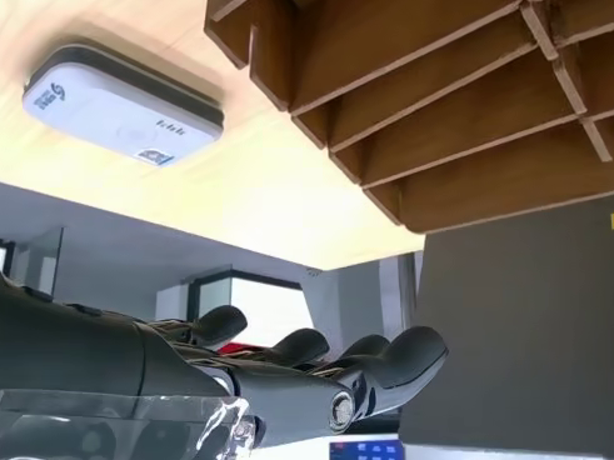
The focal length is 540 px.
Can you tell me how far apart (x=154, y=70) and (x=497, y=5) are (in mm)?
273

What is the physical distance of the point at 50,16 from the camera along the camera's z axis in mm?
327

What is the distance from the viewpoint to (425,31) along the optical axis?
0.192m

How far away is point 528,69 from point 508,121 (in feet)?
0.073

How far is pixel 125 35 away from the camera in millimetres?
343

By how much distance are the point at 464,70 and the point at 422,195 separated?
0.083m

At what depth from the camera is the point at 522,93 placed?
21.2 cm

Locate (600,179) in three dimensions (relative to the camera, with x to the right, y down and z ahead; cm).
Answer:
(11.6, -2.0, 21.1)

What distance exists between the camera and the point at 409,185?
27.6cm

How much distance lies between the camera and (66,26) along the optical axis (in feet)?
1.107

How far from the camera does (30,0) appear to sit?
315mm

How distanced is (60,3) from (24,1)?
21 millimetres

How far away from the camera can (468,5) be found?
182 mm

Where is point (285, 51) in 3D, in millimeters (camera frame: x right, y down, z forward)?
(-9, -80, 239)

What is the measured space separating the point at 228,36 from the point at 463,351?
251 millimetres

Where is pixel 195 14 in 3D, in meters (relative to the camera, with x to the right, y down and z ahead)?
(-0.067, -0.131, 0.321)

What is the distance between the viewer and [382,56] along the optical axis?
0.671 ft
